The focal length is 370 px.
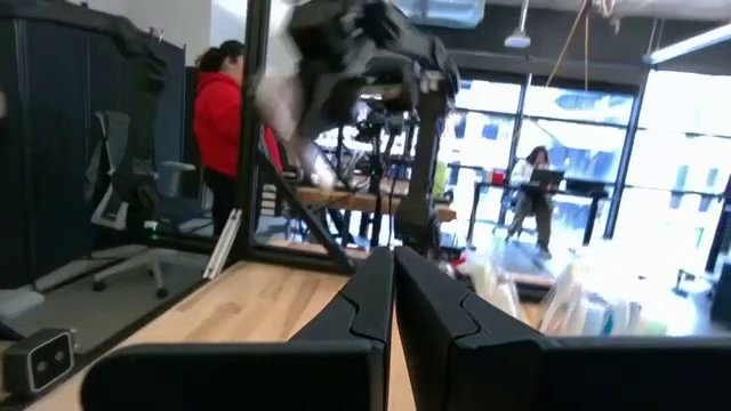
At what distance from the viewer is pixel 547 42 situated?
389.1 centimetres

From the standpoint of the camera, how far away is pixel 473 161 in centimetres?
432.9

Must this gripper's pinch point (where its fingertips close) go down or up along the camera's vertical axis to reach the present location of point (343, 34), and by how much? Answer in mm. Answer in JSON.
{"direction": "up", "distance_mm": 185}

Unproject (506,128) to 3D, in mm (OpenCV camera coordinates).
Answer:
(1613, -830, 4183)

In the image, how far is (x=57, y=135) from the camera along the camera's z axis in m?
2.292

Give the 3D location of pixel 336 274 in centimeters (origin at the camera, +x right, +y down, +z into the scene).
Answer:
(-5.4, 14.6, 75.2)

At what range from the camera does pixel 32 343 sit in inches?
13.95

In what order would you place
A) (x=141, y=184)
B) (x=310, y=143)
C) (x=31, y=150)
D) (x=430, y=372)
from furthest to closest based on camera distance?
(x=31, y=150), (x=141, y=184), (x=310, y=143), (x=430, y=372)

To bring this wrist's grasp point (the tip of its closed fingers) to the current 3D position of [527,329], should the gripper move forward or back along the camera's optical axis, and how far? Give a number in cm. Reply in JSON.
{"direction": "back", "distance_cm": 4.7}

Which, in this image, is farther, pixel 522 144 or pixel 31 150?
pixel 522 144

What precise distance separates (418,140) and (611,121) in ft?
13.866

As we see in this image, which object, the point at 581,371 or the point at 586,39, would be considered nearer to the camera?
the point at 581,371

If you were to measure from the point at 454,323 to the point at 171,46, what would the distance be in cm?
382.9

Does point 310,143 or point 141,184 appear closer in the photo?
point 310,143

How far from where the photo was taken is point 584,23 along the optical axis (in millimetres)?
3818

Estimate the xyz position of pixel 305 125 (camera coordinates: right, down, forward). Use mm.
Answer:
(-54, -72, 349)

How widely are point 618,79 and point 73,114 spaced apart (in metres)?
4.802

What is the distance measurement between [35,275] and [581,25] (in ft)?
16.687

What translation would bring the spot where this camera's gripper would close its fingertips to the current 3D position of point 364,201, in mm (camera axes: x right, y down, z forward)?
(-3, -21, 1643)

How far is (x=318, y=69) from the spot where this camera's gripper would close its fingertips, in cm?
30.6

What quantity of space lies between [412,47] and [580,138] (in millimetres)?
4234

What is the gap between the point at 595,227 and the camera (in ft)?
13.577

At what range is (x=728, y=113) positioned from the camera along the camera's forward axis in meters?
3.689

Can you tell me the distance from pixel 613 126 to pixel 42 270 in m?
5.131

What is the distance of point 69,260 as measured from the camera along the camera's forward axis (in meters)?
2.446

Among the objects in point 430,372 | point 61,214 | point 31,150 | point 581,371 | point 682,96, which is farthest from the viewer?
point 682,96

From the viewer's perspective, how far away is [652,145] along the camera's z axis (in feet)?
12.845
